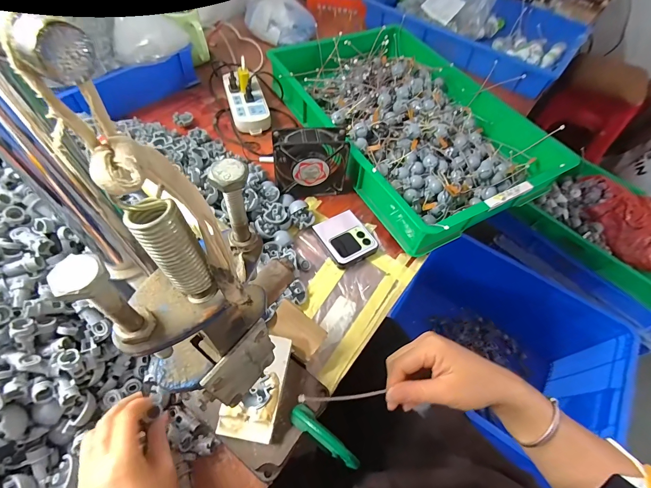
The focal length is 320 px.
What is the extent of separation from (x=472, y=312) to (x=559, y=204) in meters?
0.499

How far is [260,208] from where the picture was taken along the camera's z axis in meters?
0.516

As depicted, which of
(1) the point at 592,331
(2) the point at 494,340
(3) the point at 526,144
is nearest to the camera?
(3) the point at 526,144

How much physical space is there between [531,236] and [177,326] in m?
1.230

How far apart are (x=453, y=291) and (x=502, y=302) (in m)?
0.173

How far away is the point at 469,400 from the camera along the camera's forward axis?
30.0 cm

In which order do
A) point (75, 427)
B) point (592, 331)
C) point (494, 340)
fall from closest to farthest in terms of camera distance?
point (75, 427) < point (592, 331) < point (494, 340)

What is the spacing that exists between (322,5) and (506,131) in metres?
0.831

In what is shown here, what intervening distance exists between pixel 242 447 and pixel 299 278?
22.4cm

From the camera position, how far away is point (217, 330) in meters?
0.172

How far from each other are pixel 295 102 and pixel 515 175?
0.496 m

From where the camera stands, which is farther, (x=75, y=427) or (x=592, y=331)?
(x=592, y=331)

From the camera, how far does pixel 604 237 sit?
106.8 cm

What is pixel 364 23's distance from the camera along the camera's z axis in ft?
3.654

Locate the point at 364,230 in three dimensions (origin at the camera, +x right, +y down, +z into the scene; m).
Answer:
(0.065, -0.022, 0.532)

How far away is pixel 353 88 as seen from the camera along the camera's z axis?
0.682m

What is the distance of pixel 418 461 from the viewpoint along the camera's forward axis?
0.464m

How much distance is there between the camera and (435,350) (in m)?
0.314

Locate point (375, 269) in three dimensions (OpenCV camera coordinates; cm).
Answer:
(8.0, 4.1, 51.6)

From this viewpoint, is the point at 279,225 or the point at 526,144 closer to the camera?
the point at 279,225

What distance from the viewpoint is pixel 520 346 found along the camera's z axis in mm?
1265

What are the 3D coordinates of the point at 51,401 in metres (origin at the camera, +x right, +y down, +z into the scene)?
(-0.266, 0.153, 0.311)
